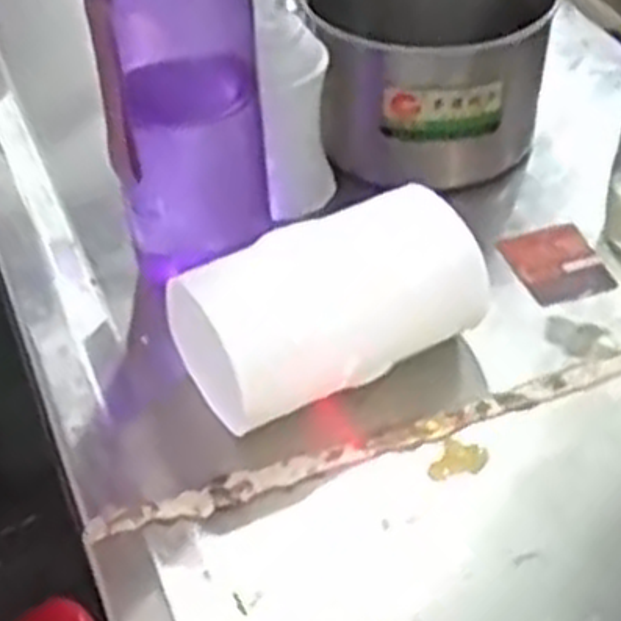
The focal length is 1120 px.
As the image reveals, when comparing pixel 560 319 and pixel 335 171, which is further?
pixel 335 171

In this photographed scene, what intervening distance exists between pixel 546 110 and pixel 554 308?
0.18m

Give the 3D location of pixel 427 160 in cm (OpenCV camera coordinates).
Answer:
(6.5, -8.4, 63.0)

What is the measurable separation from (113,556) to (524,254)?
10.56 inches

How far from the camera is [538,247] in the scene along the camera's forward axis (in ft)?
1.93

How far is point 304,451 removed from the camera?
0.49 m

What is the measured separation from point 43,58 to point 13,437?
0.55 meters

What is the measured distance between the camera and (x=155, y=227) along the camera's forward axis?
566 mm

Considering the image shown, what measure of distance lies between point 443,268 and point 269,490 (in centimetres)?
12.0

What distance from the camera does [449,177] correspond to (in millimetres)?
636

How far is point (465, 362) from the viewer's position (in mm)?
529

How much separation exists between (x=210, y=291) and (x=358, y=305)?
0.213 feet

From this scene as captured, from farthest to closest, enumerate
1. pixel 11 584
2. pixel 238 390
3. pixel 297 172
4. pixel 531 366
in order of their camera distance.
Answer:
pixel 11 584
pixel 297 172
pixel 531 366
pixel 238 390

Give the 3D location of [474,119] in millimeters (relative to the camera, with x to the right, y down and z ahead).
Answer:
(86, -99, 591)

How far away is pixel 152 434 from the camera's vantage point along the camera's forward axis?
536 millimetres

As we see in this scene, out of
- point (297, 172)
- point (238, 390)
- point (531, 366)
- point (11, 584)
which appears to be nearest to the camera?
point (238, 390)

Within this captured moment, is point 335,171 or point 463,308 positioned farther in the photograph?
point 335,171

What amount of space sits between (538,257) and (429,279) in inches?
5.20

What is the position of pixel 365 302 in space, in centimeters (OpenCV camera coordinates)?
(2.3, -0.3, 47.3)

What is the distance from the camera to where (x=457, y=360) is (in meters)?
0.53

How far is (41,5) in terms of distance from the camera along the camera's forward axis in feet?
2.68

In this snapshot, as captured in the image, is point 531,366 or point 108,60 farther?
point 531,366

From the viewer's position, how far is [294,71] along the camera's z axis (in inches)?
21.73
